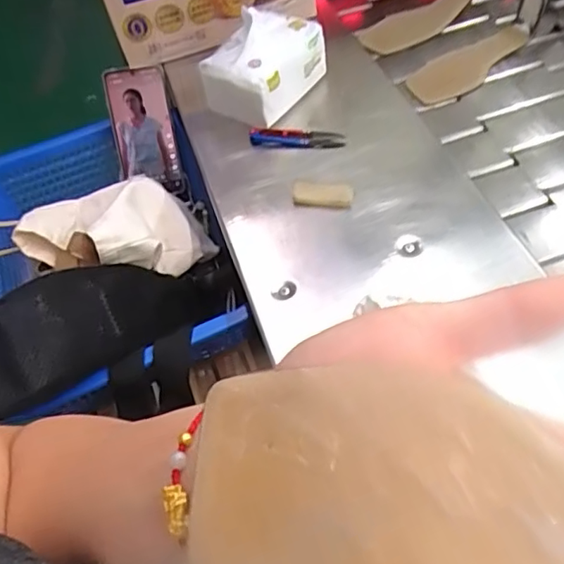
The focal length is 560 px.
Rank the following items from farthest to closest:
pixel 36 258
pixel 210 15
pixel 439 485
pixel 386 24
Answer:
pixel 386 24, pixel 210 15, pixel 36 258, pixel 439 485

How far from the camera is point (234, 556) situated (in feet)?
0.479

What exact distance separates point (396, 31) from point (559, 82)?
0.237m

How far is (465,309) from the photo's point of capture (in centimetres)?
16.8

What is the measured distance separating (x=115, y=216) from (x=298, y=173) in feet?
0.654

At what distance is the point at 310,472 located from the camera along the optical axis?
0.151 meters

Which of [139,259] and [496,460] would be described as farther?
[139,259]

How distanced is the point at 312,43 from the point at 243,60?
87mm

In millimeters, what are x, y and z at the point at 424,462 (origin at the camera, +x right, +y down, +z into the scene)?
(37, 47, 144)

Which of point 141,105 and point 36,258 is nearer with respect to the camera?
point 36,258

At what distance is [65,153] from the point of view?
2.564ft

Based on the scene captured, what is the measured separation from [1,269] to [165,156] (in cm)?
25.0

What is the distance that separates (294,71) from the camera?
0.627 m

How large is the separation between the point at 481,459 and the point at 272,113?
0.544 m

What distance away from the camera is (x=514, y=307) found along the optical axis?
0.545ft

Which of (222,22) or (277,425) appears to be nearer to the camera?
(277,425)

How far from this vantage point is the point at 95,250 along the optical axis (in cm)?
58.3

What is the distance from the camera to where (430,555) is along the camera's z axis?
13.5 cm

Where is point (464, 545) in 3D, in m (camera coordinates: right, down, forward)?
(0.044, 0.064, 0.135)

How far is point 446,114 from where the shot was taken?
27.06 inches

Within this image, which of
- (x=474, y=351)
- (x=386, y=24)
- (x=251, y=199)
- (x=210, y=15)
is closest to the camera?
(x=474, y=351)

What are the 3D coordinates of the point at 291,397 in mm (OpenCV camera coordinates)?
(3, 33, 161)

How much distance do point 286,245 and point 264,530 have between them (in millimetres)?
424
